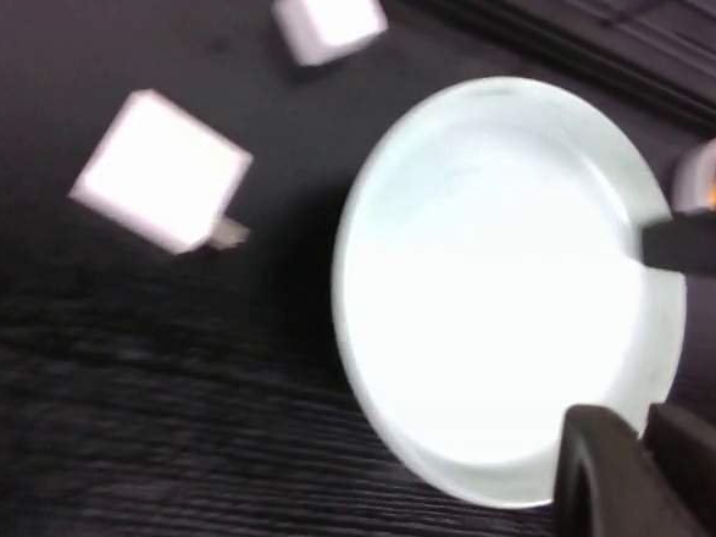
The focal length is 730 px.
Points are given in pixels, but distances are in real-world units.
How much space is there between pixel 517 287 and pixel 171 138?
172 millimetres

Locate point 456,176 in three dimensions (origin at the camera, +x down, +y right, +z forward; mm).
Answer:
(-41, 44, 329)

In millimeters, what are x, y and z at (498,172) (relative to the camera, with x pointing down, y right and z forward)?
(-44, 64, 338)

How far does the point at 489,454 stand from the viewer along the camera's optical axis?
322 mm

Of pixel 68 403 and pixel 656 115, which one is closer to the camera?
pixel 68 403

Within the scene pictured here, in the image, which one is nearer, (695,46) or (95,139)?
(95,139)

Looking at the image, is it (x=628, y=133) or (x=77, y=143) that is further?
(x=628, y=133)

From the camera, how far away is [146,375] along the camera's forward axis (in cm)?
32.0

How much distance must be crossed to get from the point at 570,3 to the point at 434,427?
1.012ft

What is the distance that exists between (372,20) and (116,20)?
126 millimetres

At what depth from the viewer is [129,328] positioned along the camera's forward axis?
32.1 centimetres

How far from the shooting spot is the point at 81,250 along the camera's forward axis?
0.32 m

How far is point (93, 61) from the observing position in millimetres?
335

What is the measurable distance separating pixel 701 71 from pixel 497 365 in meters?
0.33

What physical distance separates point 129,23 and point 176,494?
0.22 m

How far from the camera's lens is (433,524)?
1.225 ft

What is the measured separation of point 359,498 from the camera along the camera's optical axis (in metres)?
0.36

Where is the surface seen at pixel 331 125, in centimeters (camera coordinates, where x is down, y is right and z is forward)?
(-7.7, -1.4, 39.4)

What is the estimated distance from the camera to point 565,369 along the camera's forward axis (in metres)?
0.35

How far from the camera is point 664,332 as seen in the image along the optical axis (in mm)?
357

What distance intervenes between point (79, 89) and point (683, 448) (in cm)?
30.2
